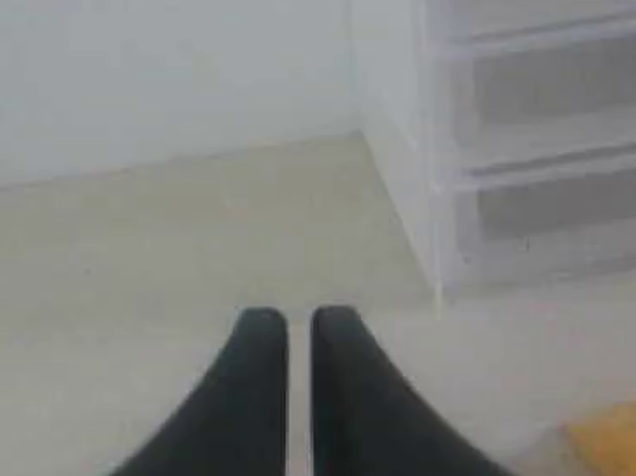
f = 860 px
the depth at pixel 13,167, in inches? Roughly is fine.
26
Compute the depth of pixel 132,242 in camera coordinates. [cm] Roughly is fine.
54
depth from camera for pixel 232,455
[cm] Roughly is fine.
8
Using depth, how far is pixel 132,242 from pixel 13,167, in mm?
174
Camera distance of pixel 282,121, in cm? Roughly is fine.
66
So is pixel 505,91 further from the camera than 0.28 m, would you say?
yes
